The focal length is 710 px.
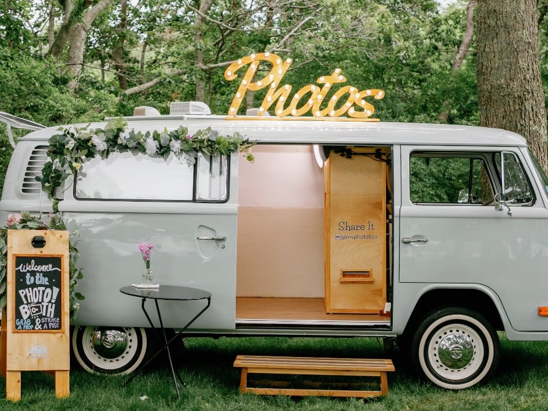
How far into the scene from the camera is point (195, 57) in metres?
19.8

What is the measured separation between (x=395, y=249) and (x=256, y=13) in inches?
506

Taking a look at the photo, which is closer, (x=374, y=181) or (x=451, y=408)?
(x=451, y=408)

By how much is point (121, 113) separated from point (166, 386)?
1083 cm

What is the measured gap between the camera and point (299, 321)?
6.15m

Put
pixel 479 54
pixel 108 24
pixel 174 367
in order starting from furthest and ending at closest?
1. pixel 108 24
2. pixel 479 54
3. pixel 174 367

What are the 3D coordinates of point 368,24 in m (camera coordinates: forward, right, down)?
(16.74, 2.24, -4.28)

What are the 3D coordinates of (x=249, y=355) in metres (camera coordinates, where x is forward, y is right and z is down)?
(6.44, -0.22, 1.36)

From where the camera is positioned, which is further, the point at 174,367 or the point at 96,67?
the point at 96,67

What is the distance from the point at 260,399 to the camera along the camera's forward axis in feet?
19.0

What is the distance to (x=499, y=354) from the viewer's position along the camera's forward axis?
615 centimetres

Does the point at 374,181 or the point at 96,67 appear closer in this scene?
the point at 374,181

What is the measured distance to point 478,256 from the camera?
5968mm

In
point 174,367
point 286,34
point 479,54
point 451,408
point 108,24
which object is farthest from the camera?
point 108,24

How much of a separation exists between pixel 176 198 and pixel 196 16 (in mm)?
14079

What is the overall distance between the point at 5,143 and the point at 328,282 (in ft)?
33.2

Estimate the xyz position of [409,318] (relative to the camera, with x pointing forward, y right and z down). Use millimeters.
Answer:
(6039, 1145, 955)

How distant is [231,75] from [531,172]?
309 centimetres

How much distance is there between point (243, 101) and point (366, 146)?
1781 centimetres

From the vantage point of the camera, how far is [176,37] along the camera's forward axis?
63.8ft

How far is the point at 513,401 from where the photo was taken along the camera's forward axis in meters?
5.80

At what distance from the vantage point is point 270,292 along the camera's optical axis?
7771 millimetres

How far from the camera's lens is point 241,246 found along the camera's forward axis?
25.7 ft
